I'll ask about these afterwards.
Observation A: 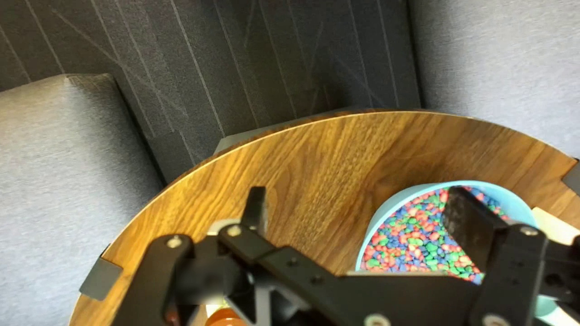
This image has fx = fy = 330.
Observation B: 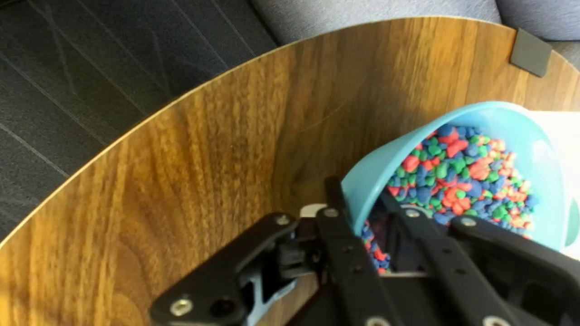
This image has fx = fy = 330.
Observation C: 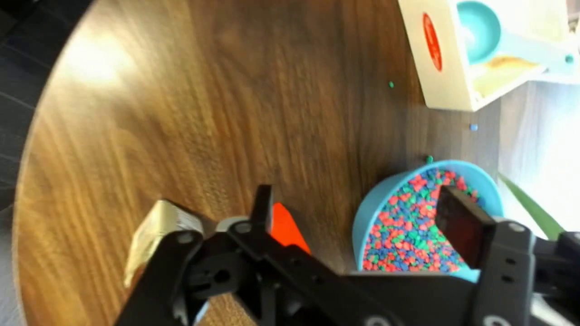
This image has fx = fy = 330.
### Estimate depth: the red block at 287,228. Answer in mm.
315

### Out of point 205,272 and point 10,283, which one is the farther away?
point 10,283

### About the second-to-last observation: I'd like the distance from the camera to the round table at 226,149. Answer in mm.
176

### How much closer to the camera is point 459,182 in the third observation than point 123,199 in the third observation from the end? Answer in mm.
681

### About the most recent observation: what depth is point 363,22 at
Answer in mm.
314

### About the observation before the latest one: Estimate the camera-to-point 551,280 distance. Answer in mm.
95

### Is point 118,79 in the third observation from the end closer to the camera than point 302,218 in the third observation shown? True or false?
false

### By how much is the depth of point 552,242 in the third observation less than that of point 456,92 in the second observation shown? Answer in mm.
124

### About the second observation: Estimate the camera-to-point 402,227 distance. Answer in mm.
121

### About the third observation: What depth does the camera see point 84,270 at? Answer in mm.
280

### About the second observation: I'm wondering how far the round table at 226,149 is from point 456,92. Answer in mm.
174

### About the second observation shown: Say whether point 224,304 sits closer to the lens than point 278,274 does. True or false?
true

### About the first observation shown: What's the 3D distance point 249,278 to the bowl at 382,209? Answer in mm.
254

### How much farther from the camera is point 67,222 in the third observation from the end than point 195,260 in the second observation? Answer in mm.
825

